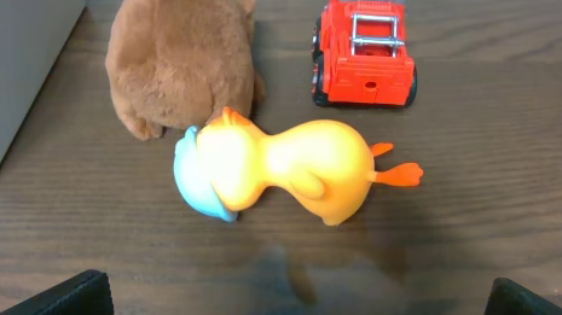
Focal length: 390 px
Input: Depth of the spot at pixel (x=192, y=93) from the viewer? Answer in a sentence.
Output: It's 210 mm away.
Input: What is the distance between the spot at pixel (x=536, y=171) and the spot at pixel (x=548, y=225), measured point to point? Tell me briefly.
Output: Roughly 38 mm in a straight line.
Input: How far is the spot at pixel (x=548, y=225) from me, looking through this camera? Tell me briefly.
Output: Roughly 219 mm.
Input: Taking depth into account, what's the distance between the spot at pixel (x=272, y=241) and the spot at pixel (x=360, y=174)? Tell me briefly.
Output: roughly 62 mm
Input: Depth estimate for the spot at pixel (x=212, y=182), please. Tell me briefly.
Output: 191 mm or so.
